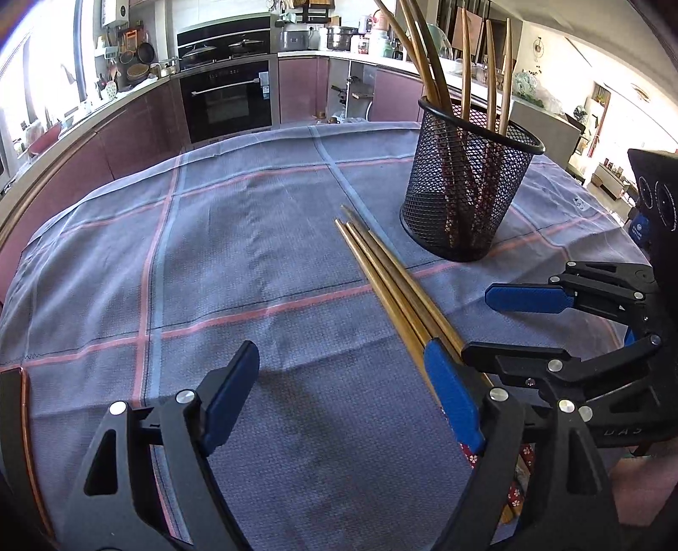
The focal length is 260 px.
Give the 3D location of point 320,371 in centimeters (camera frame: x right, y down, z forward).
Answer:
(-1.0, 4.6, 11.8)

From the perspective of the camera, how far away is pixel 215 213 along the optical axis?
186 millimetres

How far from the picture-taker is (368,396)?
111 millimetres

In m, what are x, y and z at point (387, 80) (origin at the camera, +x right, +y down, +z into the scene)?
(0.215, -0.907, 0.963)

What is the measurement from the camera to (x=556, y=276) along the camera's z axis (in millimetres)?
123

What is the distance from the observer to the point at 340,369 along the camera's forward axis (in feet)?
0.392

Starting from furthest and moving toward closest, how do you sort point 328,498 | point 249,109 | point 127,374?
point 249,109
point 127,374
point 328,498

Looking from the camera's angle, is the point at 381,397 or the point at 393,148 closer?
the point at 381,397

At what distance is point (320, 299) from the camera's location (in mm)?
145

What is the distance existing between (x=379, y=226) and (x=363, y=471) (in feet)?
0.516

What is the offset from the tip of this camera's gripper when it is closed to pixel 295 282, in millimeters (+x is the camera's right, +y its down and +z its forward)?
(-27, -30, 20)

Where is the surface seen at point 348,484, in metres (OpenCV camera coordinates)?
(0.003, 0.089, 0.084)

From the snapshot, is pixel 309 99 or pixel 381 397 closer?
pixel 381 397

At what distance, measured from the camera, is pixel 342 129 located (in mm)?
292

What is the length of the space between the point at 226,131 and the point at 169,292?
89.61 inches

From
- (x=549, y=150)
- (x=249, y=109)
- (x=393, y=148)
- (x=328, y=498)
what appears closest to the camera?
(x=328, y=498)

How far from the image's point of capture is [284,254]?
164mm

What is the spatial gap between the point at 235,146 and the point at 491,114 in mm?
257

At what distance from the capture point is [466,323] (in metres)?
0.139

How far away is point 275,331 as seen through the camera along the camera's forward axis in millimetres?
130

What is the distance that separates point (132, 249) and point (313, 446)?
19.2cm

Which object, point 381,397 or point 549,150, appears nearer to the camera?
point 381,397

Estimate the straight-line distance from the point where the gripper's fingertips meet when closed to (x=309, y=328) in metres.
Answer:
0.018

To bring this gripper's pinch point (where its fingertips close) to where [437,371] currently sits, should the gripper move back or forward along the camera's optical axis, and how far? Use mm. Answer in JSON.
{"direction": "back", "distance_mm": 32}

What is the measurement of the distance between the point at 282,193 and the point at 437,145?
0.129 m

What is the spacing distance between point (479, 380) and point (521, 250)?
15.9 centimetres

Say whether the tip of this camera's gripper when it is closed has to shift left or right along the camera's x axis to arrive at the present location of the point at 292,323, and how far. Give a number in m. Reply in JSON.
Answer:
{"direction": "left", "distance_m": 0.026}
